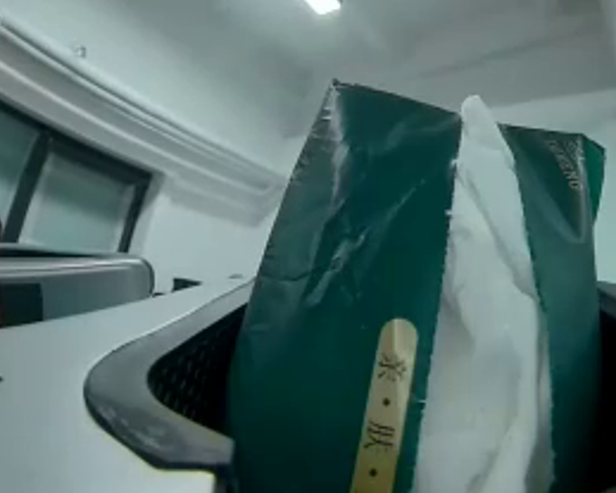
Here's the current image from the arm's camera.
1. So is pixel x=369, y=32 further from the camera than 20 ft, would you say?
No.
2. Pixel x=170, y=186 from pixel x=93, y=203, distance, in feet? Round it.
Approximately 2 ft.
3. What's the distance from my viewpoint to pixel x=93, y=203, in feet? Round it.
Approximately 9 ft.
